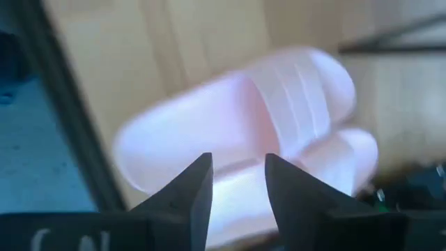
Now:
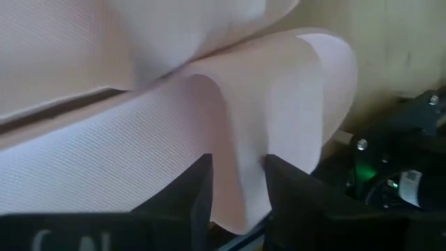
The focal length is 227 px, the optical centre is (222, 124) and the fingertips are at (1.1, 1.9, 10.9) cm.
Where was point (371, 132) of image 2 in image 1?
[389, 188]
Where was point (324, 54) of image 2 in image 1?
[355, 143]
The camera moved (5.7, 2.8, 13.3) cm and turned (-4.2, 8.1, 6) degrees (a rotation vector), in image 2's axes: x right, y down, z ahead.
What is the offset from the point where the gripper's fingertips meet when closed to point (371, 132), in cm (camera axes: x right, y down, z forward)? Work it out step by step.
Match in image 1: (389, 188)
Lens distortion: small, but the parallax is too slight for a reliable depth
Estimated depth ≈ 20.0 cm
Right of the camera ≈ 13.3 cm
Down from the camera ≈ 0.6 cm
From the fingertips = (right, down, depth) - fingertips = (13.3, 0.6, 20.0) - (1.1, 1.9, 10.9) = (12.2, -1.3, 9.1) cm
Between the fingers? no
